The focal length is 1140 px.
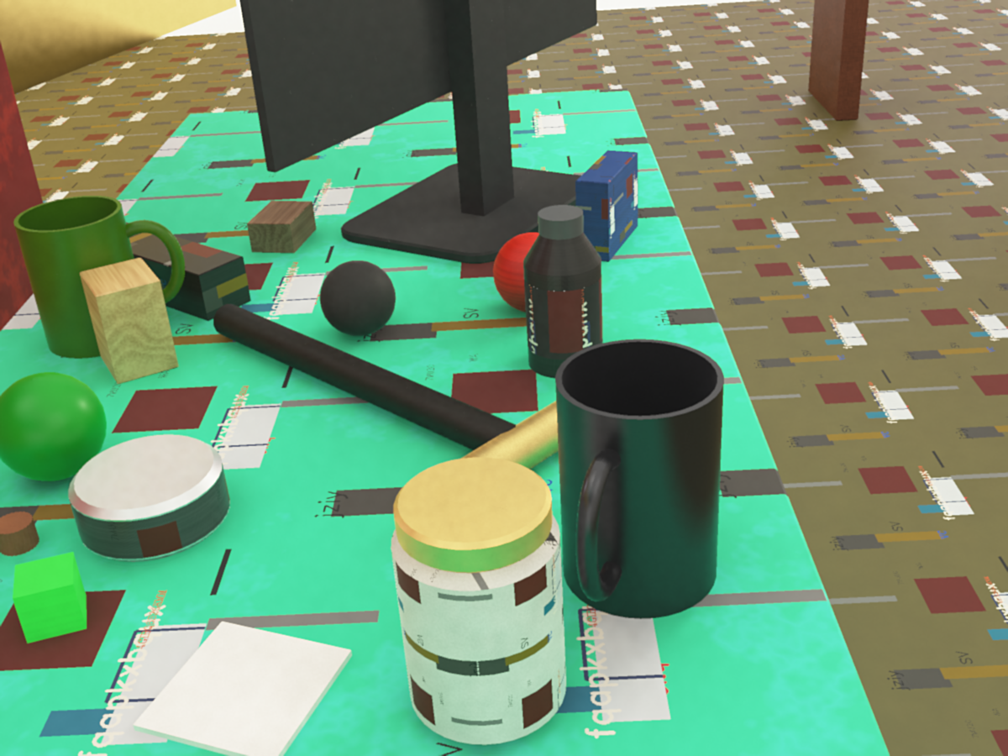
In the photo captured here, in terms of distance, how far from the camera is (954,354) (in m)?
2.067

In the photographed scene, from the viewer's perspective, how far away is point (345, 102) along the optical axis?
34.74 inches

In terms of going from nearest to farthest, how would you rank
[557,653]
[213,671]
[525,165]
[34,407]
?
1. [557,653]
2. [213,671]
3. [34,407]
4. [525,165]

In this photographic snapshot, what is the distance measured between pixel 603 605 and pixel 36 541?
0.326m

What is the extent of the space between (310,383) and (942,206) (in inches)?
90.18

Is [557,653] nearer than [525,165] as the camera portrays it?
Yes

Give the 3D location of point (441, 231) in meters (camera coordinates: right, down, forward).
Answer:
(-0.056, -0.131, 1.017)

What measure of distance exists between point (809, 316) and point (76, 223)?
64.90 inches

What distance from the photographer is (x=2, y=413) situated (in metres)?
0.671

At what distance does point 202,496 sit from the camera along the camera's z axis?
0.628m

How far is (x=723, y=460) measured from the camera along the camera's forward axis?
683 mm

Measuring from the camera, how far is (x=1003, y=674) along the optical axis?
136.4 cm

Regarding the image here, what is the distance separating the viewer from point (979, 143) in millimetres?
3114

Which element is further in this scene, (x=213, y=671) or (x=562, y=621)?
(x=213, y=671)

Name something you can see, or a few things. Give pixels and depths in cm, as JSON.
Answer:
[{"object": "tile", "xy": [244, 692], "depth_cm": 52.8}]

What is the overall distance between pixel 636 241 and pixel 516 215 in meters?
0.118

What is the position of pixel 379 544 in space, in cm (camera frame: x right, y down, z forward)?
(-6.9, 9.2, 62.9)

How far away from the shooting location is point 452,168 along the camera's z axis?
1173 mm
